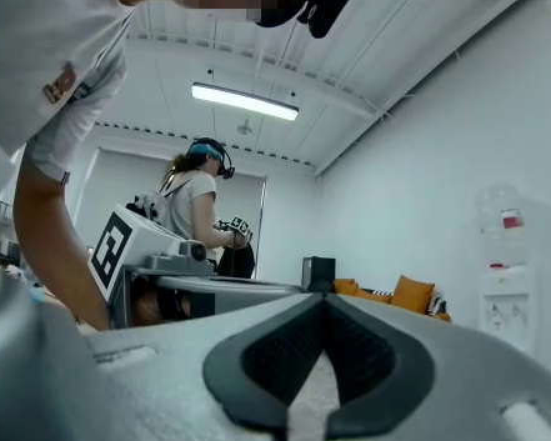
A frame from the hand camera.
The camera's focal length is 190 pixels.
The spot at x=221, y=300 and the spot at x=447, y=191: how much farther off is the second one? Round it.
Roughly 0.9 metres.
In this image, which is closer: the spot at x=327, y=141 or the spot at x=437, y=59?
The spot at x=437, y=59.
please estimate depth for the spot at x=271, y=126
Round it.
Roughly 2.7 metres.
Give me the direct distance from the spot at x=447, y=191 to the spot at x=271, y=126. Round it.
Roughly 2.5 metres.
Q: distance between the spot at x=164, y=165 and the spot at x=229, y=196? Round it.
Roughly 1.4 metres.
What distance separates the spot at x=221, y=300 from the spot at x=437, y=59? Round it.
Roughly 2.2 metres.
